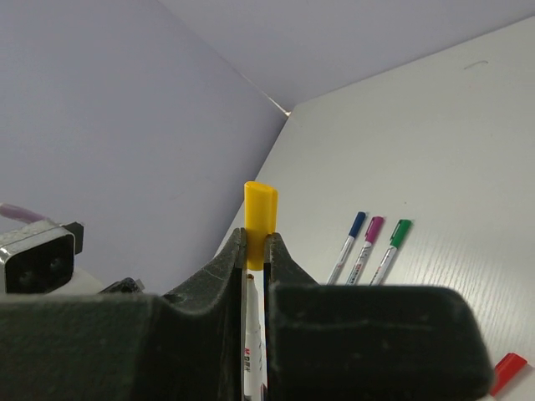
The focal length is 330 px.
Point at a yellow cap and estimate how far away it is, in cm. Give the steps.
Pixel: (261, 196)
Edges: (245, 225), (275, 225)
Span in pixels = 275 - 245 = 30 px
Physical span ≈ 1.3 cm
Distance from the camera = focal length * physical span / span in pixels = 330 * 1.3 / 30 = 14.3 cm
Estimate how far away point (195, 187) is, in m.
0.828
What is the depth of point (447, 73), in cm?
54.1
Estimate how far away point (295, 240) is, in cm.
60.5
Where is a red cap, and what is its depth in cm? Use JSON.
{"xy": [513, 362], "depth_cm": 27.2}
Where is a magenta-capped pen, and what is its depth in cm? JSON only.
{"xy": [374, 229], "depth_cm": 46.8}
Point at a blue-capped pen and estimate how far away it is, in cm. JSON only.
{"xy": [361, 216], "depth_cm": 50.1}
